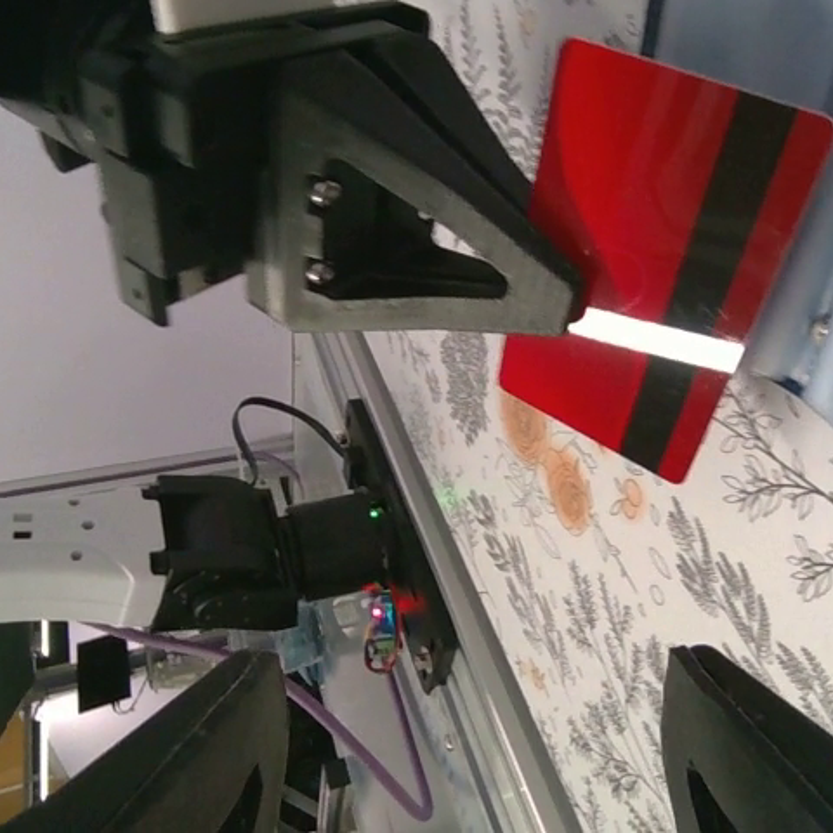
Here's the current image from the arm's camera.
### fingertips to the red credit card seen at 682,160, forward component along the gripper's axis only?
Approx. 0.074 metres.

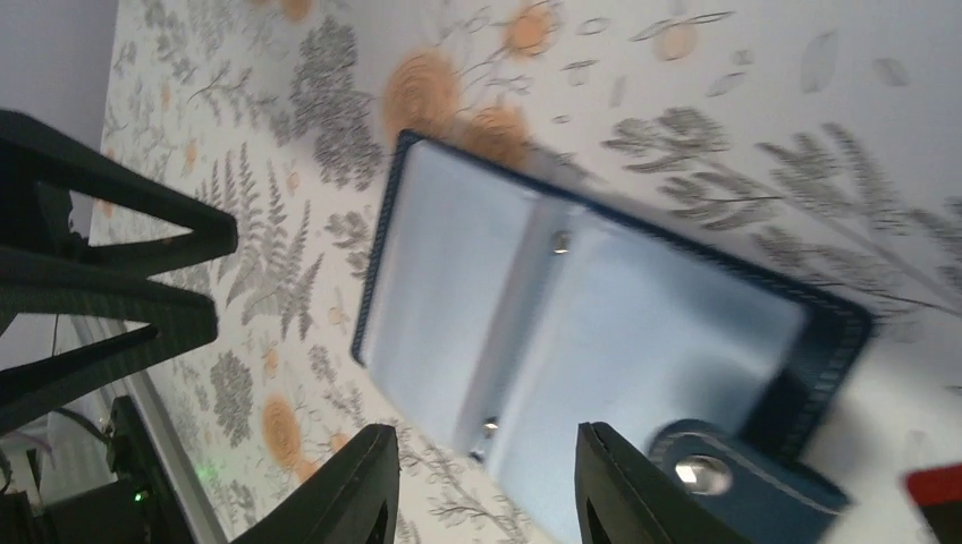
### fingertips to the red vip card, forward component along the gripper's axis only?
Approx. 0.005 metres.

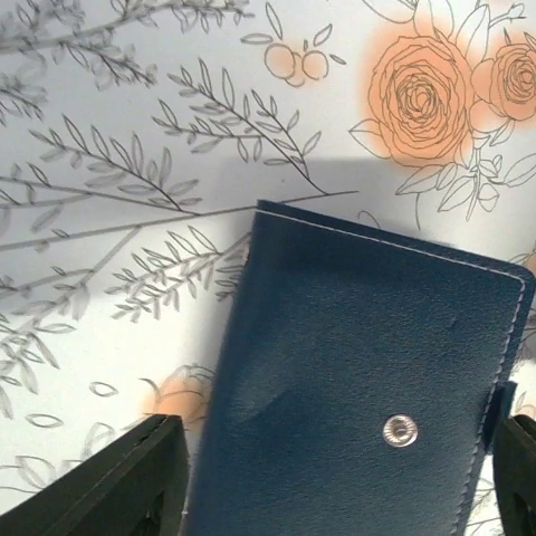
### fingertips to the metal snap stud seen at 399,432, forward component along the gripper's axis only?
Approx. 0.029 metres.

